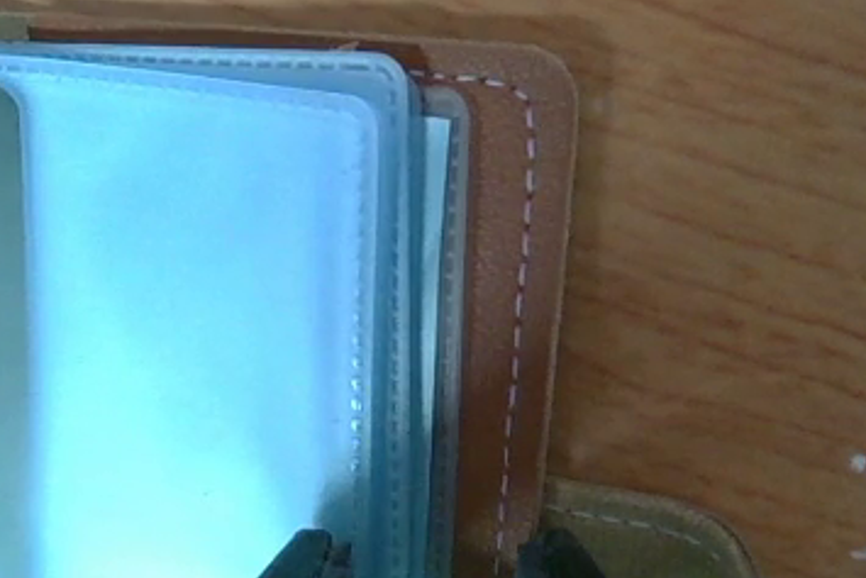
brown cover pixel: 506,301
